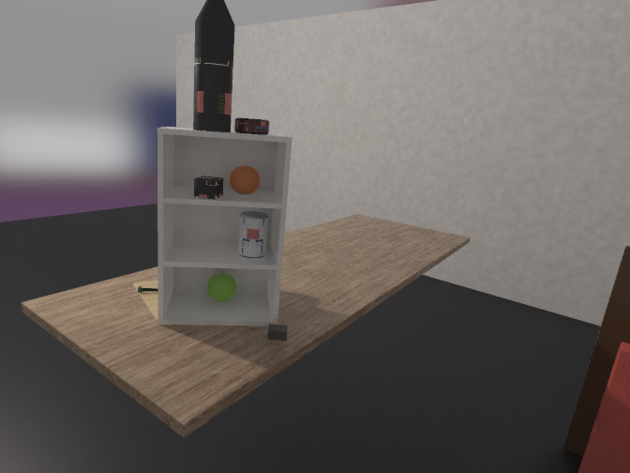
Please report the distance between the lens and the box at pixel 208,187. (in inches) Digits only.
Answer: 37.2
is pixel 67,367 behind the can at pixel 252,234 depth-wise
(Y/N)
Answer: Y
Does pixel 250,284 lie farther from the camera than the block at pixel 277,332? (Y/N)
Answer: Y
